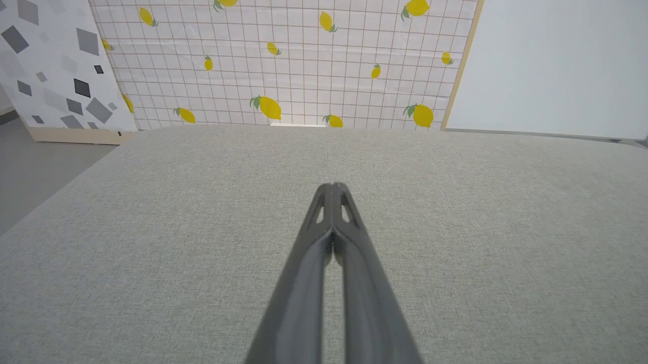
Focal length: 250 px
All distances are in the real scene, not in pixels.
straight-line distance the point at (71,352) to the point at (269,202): 7.6 inches
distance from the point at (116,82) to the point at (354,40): 35.4 inches
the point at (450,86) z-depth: 34.4 inches
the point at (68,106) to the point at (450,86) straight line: 59.9 inches
